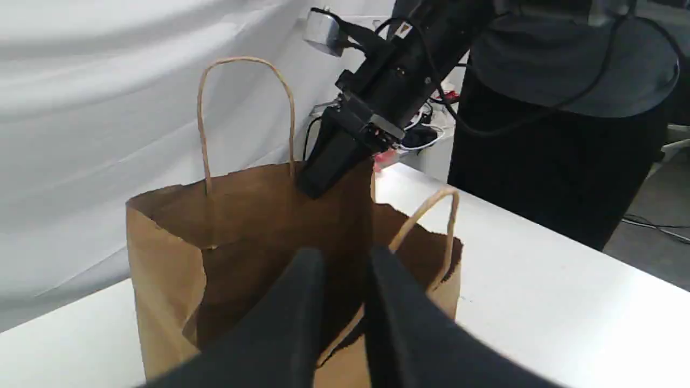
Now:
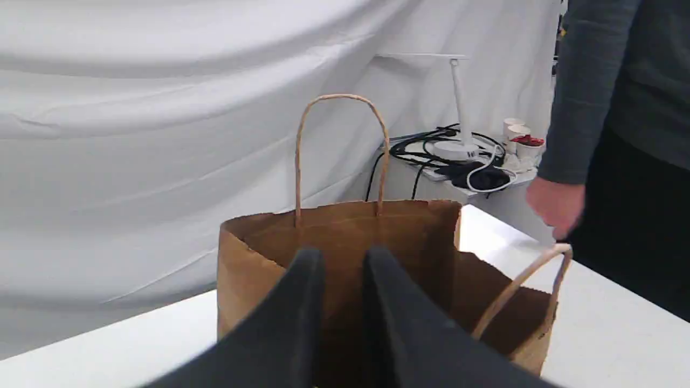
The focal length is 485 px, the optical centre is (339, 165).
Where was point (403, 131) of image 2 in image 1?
[329, 97]
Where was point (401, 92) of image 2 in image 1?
[326, 57]
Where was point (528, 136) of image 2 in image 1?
[452, 92]
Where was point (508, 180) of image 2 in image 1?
[436, 136]
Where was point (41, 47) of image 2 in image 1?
out of view
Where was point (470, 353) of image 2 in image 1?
on the gripper
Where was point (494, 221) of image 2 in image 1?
[421, 177]
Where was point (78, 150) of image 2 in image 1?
out of view
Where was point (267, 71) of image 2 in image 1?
[182, 42]
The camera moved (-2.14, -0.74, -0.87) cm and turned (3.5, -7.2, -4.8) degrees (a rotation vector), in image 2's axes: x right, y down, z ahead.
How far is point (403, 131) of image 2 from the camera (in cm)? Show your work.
Match in image 1: (329, 97)
Lens distortion: small
Corrected for the turn = (329, 97) rotated by (-3.5, 7.2, 4.8) degrees = (394, 129)
Parallax in x = 394 − 403 = -9 px, too small to triangulate
Depth ≈ 169.8 cm
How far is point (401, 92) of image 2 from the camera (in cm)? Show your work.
Match in image 1: (326, 57)
Lens distortion: small
Corrected for the turn = (326, 57) rotated by (-3.5, 7.2, 4.8) degrees = (395, 89)
Parallax in x = 395 − 401 = -6 px, too small to triangulate
Depth ≈ 164.5 cm
